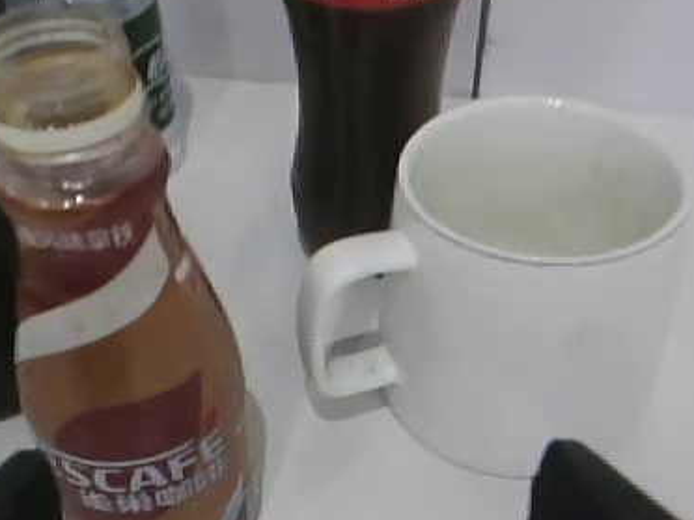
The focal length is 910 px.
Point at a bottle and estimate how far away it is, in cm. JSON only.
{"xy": [131, 388], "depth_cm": 20.3}
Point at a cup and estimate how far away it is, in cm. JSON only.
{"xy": [487, 342], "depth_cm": 24.9}
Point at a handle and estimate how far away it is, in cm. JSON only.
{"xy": [351, 260], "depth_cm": 24.9}
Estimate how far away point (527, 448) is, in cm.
27.2
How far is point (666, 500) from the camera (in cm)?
27.4
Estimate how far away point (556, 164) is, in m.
0.288
